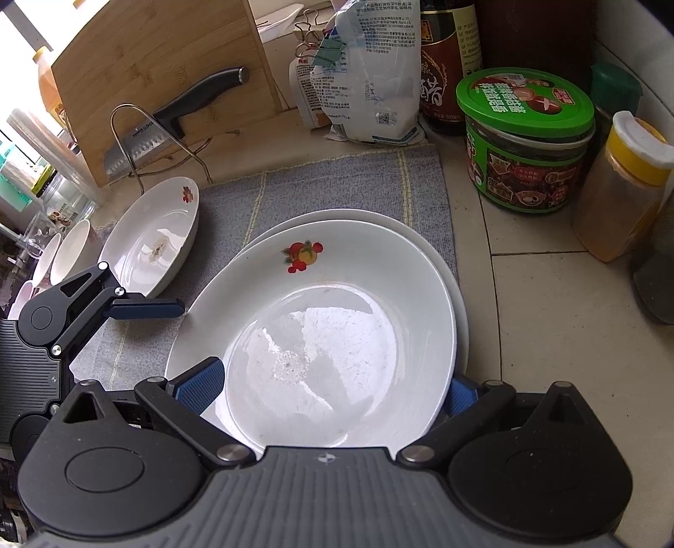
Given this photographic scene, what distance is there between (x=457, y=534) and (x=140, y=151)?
1.474ft

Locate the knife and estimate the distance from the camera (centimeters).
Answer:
[174, 123], 29.0 centimeters

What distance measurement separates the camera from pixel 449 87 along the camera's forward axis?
8.07 inches

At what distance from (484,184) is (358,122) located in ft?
0.421

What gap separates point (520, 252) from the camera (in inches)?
7.28

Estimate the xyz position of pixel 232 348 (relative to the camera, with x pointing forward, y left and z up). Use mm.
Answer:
(186, 58, -38)

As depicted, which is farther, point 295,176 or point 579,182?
point 295,176

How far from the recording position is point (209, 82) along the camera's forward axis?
240 millimetres

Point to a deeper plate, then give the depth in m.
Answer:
(156,236), 0.332 m

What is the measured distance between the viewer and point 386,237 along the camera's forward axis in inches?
6.22

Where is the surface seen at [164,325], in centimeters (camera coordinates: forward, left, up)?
(26.7, 15.3, -3.6)

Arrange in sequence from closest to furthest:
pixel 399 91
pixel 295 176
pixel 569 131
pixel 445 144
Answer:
pixel 569 131
pixel 399 91
pixel 445 144
pixel 295 176

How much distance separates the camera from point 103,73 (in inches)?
10.17

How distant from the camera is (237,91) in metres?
0.260

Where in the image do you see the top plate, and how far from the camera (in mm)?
(320, 337), 169 mm

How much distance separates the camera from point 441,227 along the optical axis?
214mm

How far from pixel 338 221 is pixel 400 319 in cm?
6.5

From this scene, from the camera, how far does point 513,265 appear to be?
0.183 meters

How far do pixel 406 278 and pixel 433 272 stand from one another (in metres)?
0.017

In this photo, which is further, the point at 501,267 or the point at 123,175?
the point at 123,175
